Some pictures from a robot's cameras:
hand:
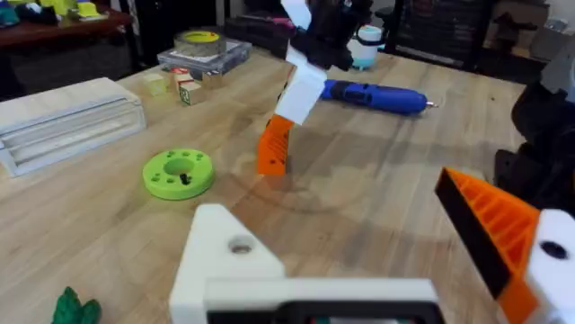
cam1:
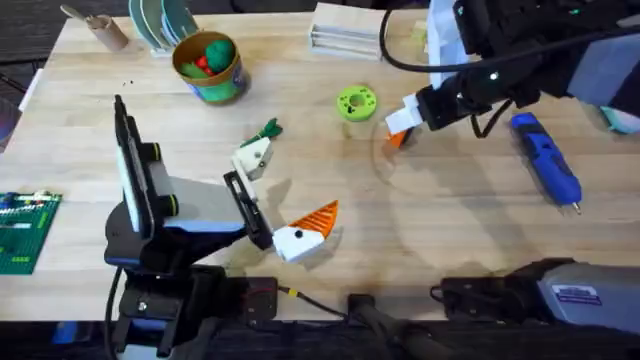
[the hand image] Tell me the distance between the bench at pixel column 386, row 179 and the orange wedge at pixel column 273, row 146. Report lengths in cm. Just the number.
16.9

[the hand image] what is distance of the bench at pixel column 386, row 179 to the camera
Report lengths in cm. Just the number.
46.4

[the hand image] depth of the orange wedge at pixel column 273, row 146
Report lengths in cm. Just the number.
43.0

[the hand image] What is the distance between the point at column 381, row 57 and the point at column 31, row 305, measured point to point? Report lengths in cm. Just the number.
88.8

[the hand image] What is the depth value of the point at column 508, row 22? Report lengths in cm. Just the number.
159.8

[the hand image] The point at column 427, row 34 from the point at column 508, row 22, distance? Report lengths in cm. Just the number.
39.1

